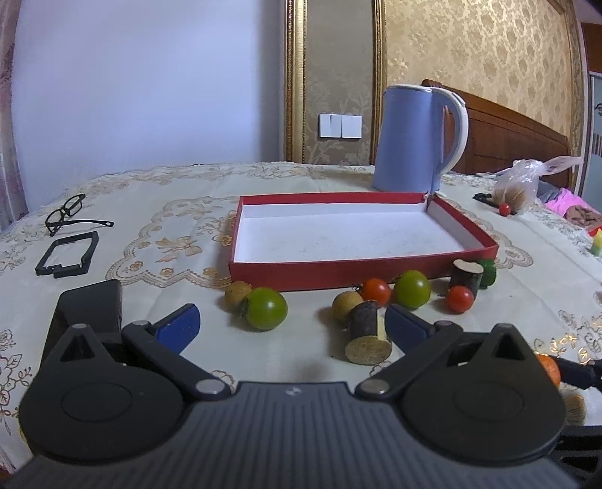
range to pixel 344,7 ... 80.1 centimetres.
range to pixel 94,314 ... 20.4 centimetres.
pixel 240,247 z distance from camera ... 33.7 centimetres.
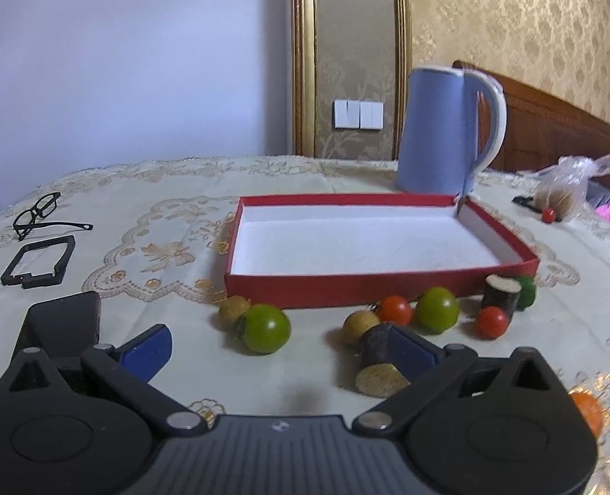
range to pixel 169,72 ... 88.5 centimetres.
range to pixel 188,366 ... 20.3 centimetres.
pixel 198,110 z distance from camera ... 96.8 centimetres.
